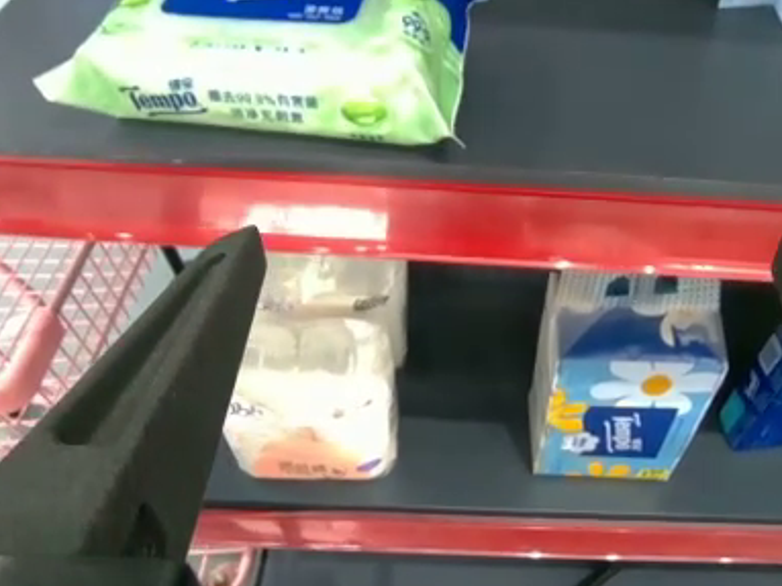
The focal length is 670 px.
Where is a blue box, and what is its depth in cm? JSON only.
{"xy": [774, 415], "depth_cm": 63.1}
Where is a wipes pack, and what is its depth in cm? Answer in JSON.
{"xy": [248, 39], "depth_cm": 30.1}
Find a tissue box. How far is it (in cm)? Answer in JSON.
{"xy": [633, 344], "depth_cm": 51.6}
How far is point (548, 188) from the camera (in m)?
0.316
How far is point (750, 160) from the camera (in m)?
0.333
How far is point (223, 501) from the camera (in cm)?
63.2
